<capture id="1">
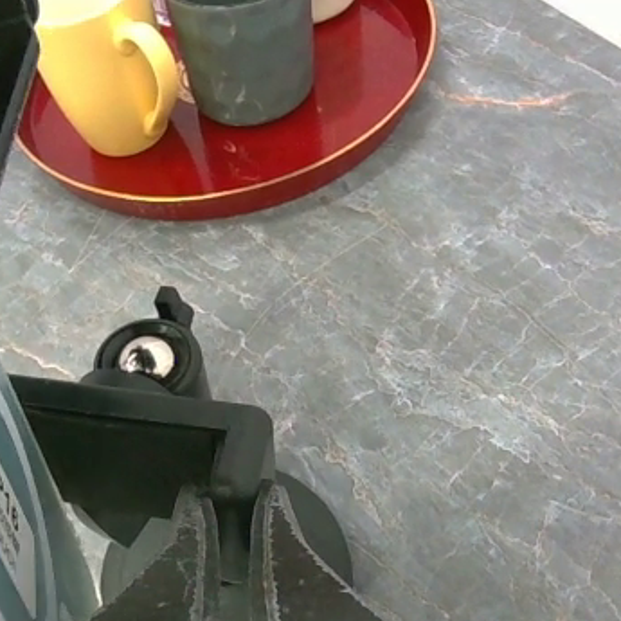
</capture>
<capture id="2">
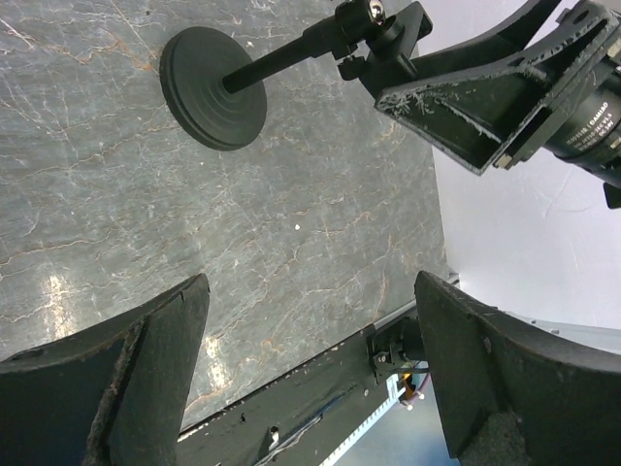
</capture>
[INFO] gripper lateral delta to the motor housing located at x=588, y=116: Right 0.166 m.
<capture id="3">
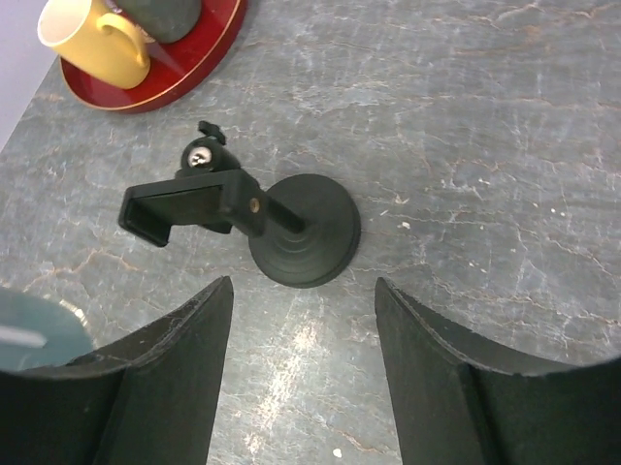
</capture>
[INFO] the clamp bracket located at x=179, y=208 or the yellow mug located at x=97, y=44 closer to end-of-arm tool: The clamp bracket.
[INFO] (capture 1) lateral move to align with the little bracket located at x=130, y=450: Left 0.026 m.
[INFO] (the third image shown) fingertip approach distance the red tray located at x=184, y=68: 0.391 m.
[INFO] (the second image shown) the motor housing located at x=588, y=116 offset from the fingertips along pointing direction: 0.118 m.
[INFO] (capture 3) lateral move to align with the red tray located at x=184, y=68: Left 0.153 m.
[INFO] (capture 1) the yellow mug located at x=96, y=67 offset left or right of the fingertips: Left 0.085 m.
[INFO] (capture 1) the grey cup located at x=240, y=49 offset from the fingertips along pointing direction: 0.348 m.
